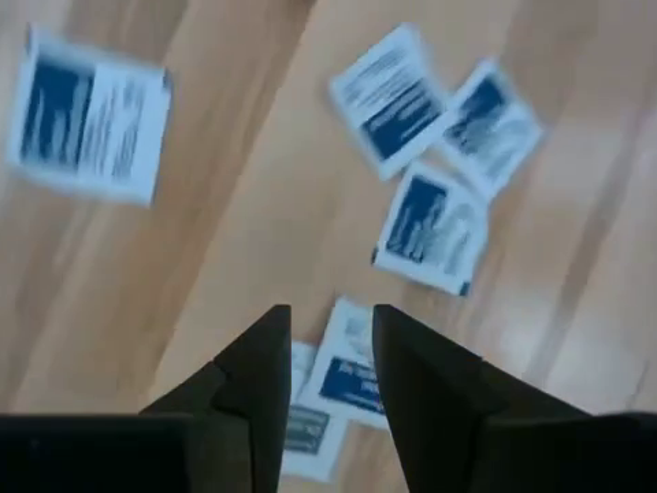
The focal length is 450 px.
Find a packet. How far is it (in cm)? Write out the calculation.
Location: (435, 226)
Edge pixels: (417, 281), (454, 179)
Size in pixels = sqrt((454 - 417)^2 + (281 - 179)^2) = 109 px
True size ≈ 5.0 cm
Depth = focal length * true size / size in pixels = 450 * 5.0 / 109 = 20.6 cm
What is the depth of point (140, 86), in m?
0.16
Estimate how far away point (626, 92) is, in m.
0.23
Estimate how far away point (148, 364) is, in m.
0.17
